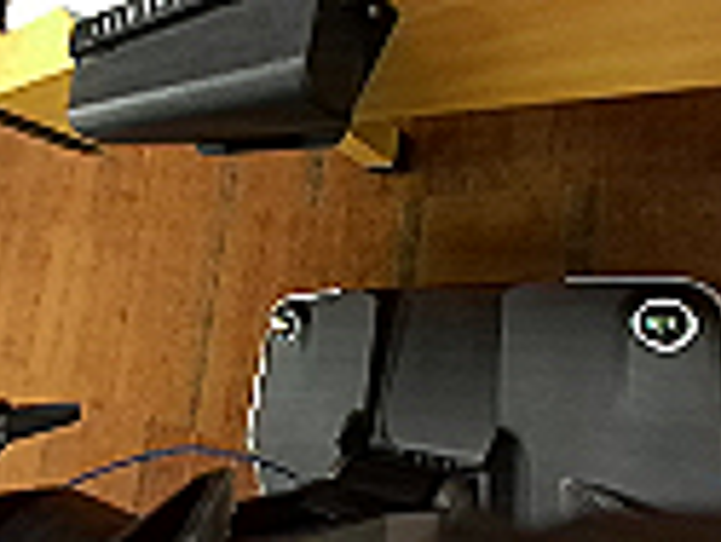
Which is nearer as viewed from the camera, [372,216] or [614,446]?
[614,446]

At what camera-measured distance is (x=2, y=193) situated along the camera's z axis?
8.424 ft

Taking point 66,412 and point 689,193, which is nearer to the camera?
point 66,412

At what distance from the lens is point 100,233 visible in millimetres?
1868

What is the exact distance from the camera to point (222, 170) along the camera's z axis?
4.929ft

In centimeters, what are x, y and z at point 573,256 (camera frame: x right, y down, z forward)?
(35.4, -2.4, 89.8)

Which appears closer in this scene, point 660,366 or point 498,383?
point 660,366

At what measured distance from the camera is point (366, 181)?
1.183 meters

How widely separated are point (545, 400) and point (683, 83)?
16.68 inches

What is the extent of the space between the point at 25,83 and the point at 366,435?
1.880 ft

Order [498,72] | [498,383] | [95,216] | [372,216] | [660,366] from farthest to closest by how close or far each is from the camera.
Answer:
[95,216]
[372,216]
[498,383]
[660,366]
[498,72]

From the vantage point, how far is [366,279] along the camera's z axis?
3.704ft

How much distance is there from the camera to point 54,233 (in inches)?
82.89

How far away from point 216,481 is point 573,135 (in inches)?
37.46

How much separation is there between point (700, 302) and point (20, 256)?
2.576 metres

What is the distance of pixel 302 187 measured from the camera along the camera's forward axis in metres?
1.295

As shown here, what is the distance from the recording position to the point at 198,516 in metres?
0.109

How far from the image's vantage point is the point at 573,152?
0.932 metres

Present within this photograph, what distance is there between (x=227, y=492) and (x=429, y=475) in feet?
1.676

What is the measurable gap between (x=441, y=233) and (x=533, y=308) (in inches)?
16.70

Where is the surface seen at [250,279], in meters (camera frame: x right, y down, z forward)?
(-0.286, 0.023, 1.336)

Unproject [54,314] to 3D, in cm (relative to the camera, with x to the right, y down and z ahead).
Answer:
(-120.9, 17.2, 197.4)

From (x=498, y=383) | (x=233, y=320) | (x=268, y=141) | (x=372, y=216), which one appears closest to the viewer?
(x=268, y=141)
